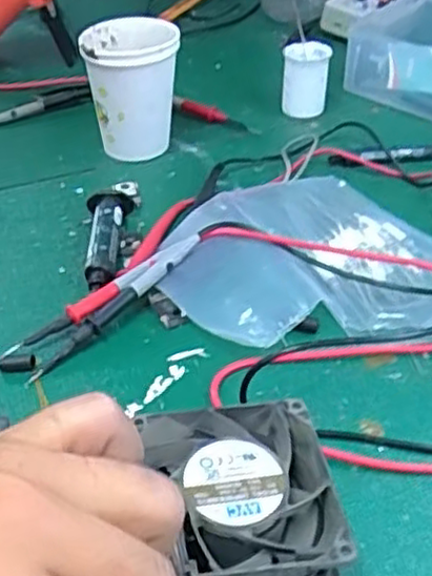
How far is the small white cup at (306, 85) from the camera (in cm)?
60.9
